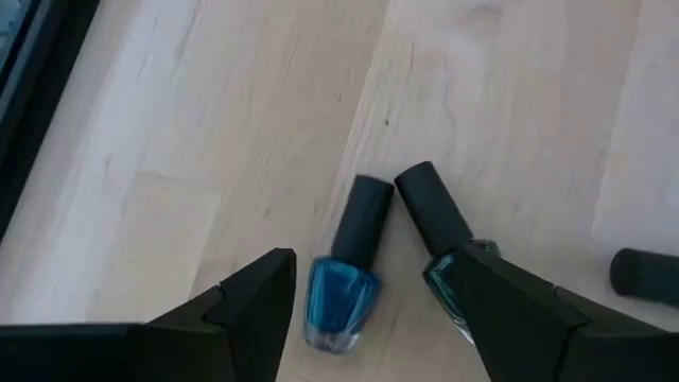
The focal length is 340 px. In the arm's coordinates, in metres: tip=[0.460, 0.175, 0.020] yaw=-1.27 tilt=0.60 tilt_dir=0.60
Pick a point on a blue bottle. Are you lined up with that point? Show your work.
Blue bottle: at (343, 292)
Spot straight below the gripper: (377, 255)
Error right in the image: about -0.012 m
Error up in the image: about -0.012 m
Image right, in the arm's axes = (cos(yaw), sin(yaw)) = (cos(-1.27), sin(-1.27)) = (0.296, -0.955)
Image up, in the arm's axes = (-sin(yaw), cos(yaw)) = (0.955, 0.296)
Move = error right * image right + error up * image up = -0.012 * (0.296, -0.955) + (-0.012) * (0.955, 0.296) = (-0.015, 0.008) m
Goal = tip + move = (0.460, 0.175) + (-0.015, 0.008) = (0.445, 0.183) m
Distance to move = sqrt((-0.015)^2 + 0.008^2) = 0.017 m
Lined up (within 0.02 m)? 0.017 < 0.02, so yes
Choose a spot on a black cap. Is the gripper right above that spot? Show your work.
Black cap: at (364, 216)
Spot straight below the gripper: (377, 255)
Error right in the image: about -0.004 m
Error up in the image: about 0.014 m
Image right, in the arm's axes = (cos(yaw), sin(yaw)) = (cos(-1.27), sin(-1.27)) = (0.296, -0.955)
Image up, in the arm's axes = (-sin(yaw), cos(yaw)) = (0.955, 0.296)
Move = error right * image right + error up * image up = -0.004 * (0.296, -0.955) + 0.014 * (0.955, 0.296) = (0.012, 0.008) m
Goal = tip + move = (0.460, 0.175) + (0.012, 0.008) = (0.472, 0.183) m
Distance to move = sqrt(0.012^2 + 0.008^2) = 0.014 m
Lined up (within 0.02 m)? 0.014 < 0.02, so yes
